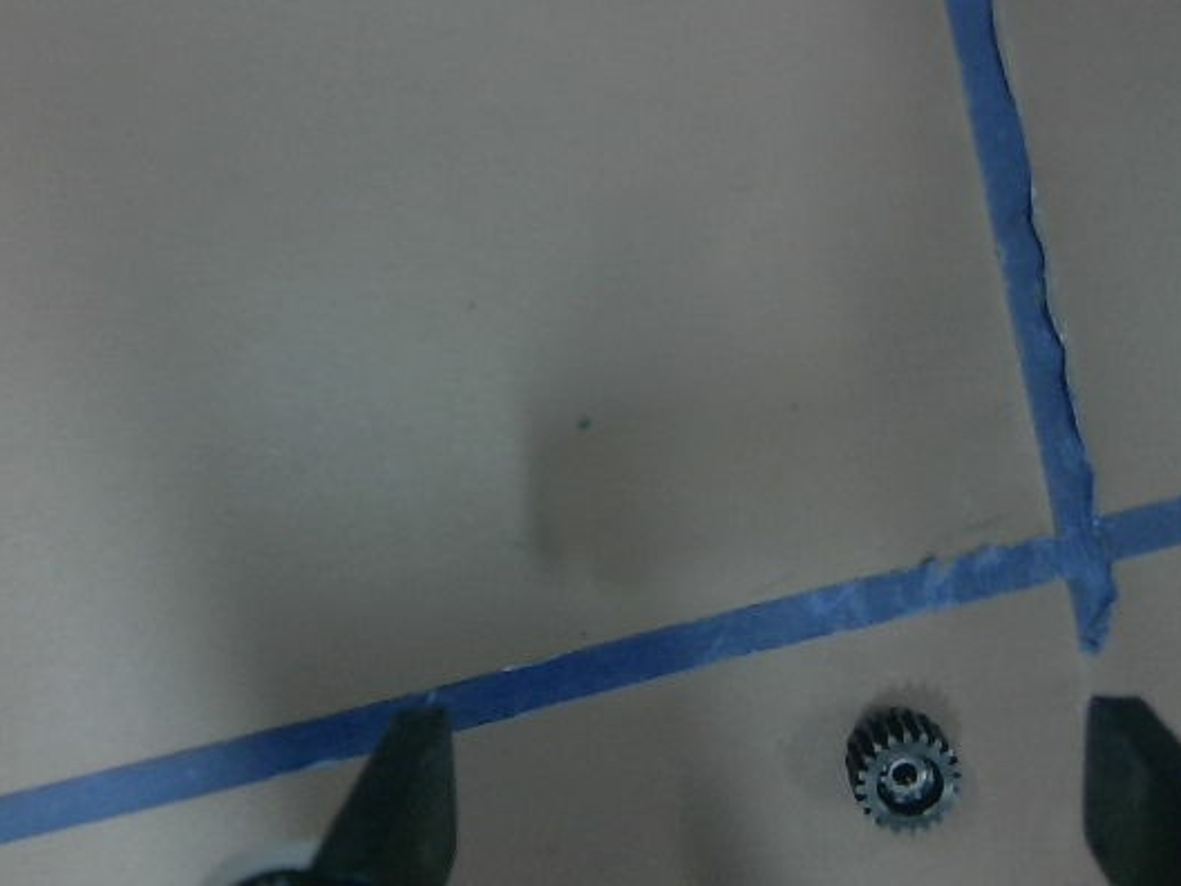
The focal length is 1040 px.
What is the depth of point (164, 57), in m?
0.200
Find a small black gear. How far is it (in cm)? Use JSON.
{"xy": [902, 764], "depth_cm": 21.2}
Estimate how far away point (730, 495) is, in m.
0.210
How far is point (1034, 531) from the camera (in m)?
0.212
